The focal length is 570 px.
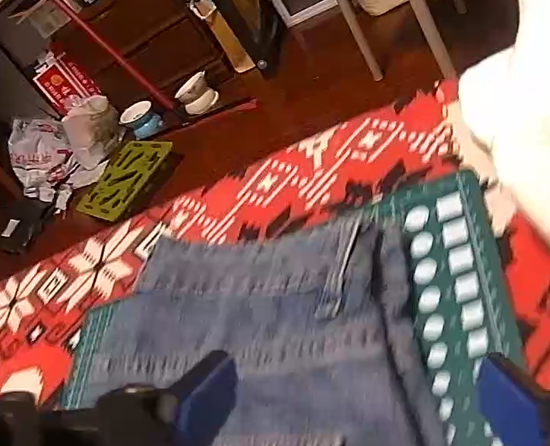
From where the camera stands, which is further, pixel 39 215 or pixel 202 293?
pixel 39 215

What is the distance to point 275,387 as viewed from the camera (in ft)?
0.804

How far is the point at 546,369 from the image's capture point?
0.665 ft

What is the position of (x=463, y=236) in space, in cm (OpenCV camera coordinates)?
(9.3, 0.7, 27.0)

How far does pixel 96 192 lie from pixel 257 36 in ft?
2.284

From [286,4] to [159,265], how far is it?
172.5 cm

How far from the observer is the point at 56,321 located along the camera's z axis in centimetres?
44.3

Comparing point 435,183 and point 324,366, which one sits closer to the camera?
point 324,366

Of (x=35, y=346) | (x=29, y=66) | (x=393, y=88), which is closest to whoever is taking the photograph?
(x=35, y=346)

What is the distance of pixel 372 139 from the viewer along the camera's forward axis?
1.215 feet

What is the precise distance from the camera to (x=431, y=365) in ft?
0.767

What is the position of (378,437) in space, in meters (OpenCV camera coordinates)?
(0.038, 0.083, 0.204)

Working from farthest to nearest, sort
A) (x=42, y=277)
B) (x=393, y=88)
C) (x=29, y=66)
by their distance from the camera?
(x=29, y=66) > (x=393, y=88) > (x=42, y=277)

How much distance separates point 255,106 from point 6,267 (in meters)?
1.102

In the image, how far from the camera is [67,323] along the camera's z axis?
0.432 meters

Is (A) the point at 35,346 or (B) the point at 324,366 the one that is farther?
(A) the point at 35,346

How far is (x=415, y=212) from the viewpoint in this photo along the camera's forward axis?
29.9cm

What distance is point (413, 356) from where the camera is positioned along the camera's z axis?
229 millimetres

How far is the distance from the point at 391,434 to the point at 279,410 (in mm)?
56

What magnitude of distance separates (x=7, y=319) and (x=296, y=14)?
1631mm

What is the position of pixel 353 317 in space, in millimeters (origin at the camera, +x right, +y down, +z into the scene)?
(33, 41, 240)

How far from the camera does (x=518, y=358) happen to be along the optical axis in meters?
0.211

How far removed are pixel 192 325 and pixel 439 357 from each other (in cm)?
13.1
